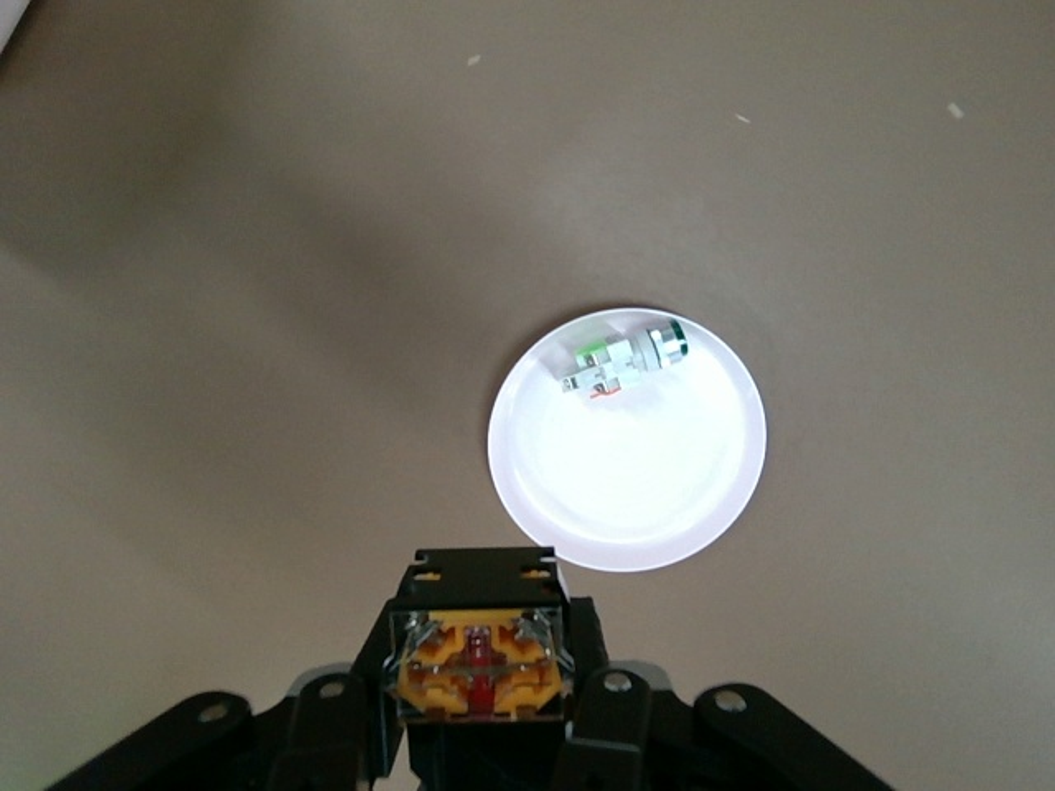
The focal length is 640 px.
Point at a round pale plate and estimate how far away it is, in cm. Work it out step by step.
Location: (628, 478)
Edges: (530, 536), (722, 344)
Size in the image = sqrt((722 - 530)^2 + (536 - 344)^2) = 272 px
Actual size: about 18.3 cm
Distance = focal length * actual size / size in the image = 640 * 18.3 / 272 = 43.1 cm
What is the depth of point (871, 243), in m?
0.402
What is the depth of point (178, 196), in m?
0.402
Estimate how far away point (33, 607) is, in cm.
47.9
